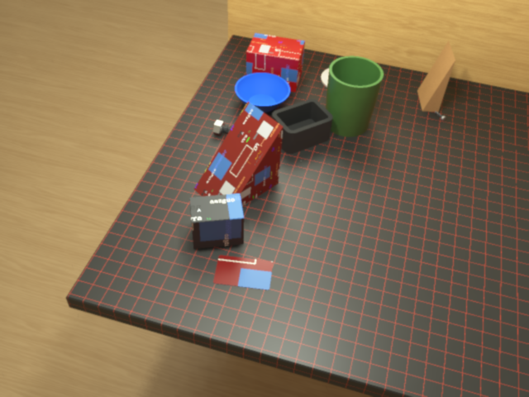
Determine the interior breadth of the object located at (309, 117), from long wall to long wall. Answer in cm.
5.6
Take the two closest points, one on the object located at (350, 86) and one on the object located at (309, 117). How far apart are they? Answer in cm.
0.7
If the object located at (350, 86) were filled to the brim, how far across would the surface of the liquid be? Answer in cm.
9.0
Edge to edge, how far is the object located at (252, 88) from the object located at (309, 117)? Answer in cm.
2.7
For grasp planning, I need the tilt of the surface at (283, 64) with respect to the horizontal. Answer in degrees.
90
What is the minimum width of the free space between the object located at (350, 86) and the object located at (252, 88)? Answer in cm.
7.5
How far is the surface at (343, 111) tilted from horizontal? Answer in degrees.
87
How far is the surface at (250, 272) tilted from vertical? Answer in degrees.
90
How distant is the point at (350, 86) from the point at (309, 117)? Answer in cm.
13.4
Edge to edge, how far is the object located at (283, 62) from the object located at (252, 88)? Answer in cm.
0.6
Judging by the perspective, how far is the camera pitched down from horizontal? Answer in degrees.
47
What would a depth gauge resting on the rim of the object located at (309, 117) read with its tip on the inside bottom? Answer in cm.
4.2
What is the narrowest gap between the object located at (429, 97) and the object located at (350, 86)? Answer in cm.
12.3
